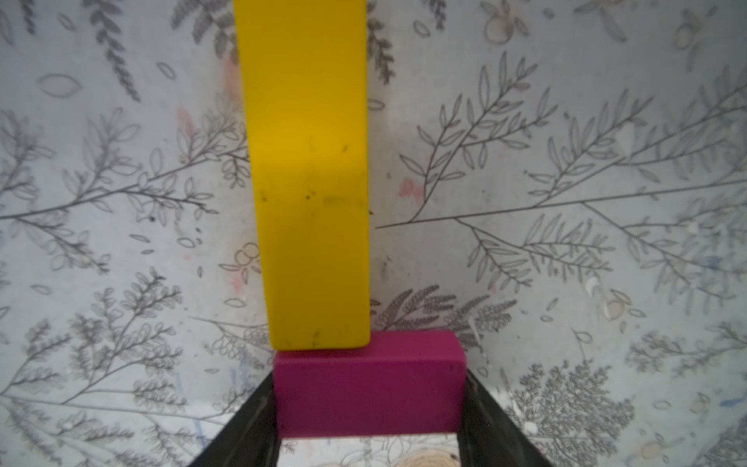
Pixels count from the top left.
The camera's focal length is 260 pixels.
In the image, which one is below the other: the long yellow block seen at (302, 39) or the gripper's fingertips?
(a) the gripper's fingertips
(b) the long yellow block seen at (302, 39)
a
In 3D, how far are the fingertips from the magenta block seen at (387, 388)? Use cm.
1.5 cm
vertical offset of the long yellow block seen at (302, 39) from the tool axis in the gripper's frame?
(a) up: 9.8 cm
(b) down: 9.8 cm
a
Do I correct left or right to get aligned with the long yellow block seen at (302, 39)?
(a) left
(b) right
a
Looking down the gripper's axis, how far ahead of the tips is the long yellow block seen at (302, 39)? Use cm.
0.9 cm
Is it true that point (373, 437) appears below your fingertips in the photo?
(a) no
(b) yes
b
